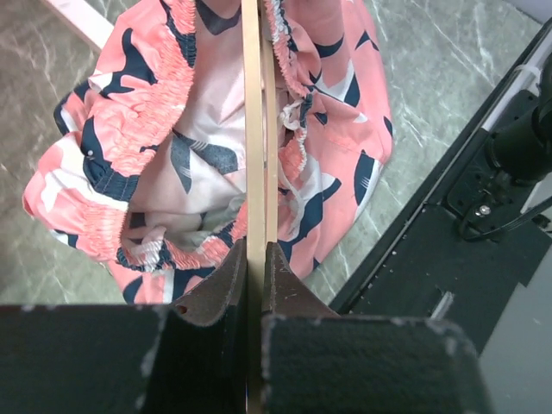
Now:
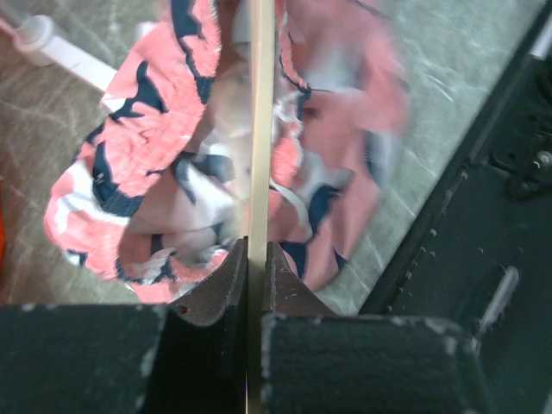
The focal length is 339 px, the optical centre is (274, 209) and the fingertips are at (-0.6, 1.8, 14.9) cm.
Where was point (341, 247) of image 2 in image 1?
[318, 252]
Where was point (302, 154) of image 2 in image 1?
[305, 160]
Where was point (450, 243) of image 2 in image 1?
[405, 264]
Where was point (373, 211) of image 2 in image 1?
[349, 225]
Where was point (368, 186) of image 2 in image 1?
[350, 202]
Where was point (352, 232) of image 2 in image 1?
[329, 240]
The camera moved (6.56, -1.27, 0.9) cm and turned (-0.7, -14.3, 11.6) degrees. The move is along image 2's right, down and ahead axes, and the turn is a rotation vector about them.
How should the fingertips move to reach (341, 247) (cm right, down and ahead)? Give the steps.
Match in image 1: (318, 252)
Lens distortion: small
Corrected for the turn = (318, 252) rotated by (0.7, 14.3, -11.6) degrees = (416, 231)
Parallax in x = 416 − 341 = 75 px
Pixels from centre = 416 − 274 = 142 px
Depth = (focal length × move right − pixels from centre × move ahead) / parallax = (339 × 6.56 − 142 × 0.9) / 75 = (2223.84 − 127.8) / 75 = 2096.04 / 75 = 27.9 cm
Right of the camera = (x − centre x) × depth / focal length = (341 − 274) × 27.9 / 339 = 5.5 cm
Down from the camera = (y − centre y) × depth / focal length = (247 − 209) × 27.9 / 339 = 3.1 cm
From the fingertips = (right, down, depth) − fingertips = (5.5, 3.1, 27.9) − (-0.6, 1.8, 14.9) = (6.1, 1.3, 13.0) cm
Between the fingers? no
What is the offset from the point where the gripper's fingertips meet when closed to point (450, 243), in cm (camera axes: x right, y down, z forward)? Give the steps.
Match in image 1: (405, 264)
Lens distortion: small
Corrected for the turn = (405, 264) rotated by (0.7, 14.3, -11.6) degrees = (524, 227)
Parallax in x = 524 − 450 = 74 px
Pixels from centre = 524 − 274 = 250 px
Depth = (focal length × move right − pixels from centre × move ahead) / parallax = (339 × 6.56 − 250 × 0.9) / 74 = (2223.84 − 225) / 74 = 1998.84 / 74 = 27.0 cm
Right of the camera ≈ 14.2 cm
Down from the camera ≈ 2.8 cm
From the fingertips = (right, down, depth) − fingertips = (14.2, 2.8, 27.0) − (-0.6, 1.8, 14.9) = (14.8, 1.0, 12.1) cm
Between the fingers? no
